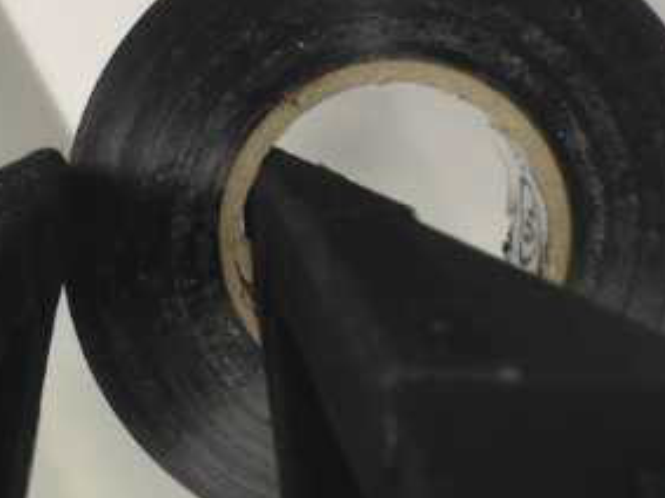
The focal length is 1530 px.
Question: Depth reading at the spot at (x=344, y=381)? Use a full sentence.
Answer: From the lens, the spot at (x=344, y=381) is about 11.1cm away.

Question: How long would a straight line from the spot at (x=471, y=308) to the spot at (x=344, y=381) be? Use a full sentence.
Answer: The distance from the spot at (x=471, y=308) to the spot at (x=344, y=381) is 1.2cm.

Question: Given the spot at (x=12, y=207) and the spot at (x=66, y=362), return the one farther from the camera. Use a full sentence.
Answer: Depth comparison of the spot at (x=12, y=207) and the spot at (x=66, y=362): the farther is the spot at (x=66, y=362).

Question: From where this photo was taken, how far away is the spot at (x=471, y=308)? Use a full sentence.
Answer: The image puts the spot at (x=471, y=308) at a depth of 10.5cm.

Question: From where this photo was taken, how far away is the spot at (x=626, y=167)? Use a full sentence.
Answer: The camera depth at the spot at (x=626, y=167) is 15.2cm.

